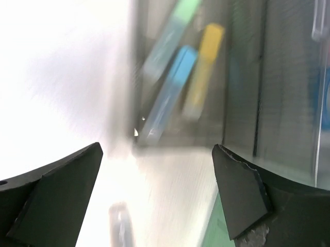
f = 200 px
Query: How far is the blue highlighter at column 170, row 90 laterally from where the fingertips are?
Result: 1.2 cm to the right
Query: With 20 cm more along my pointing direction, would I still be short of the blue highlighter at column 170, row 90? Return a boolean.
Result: false
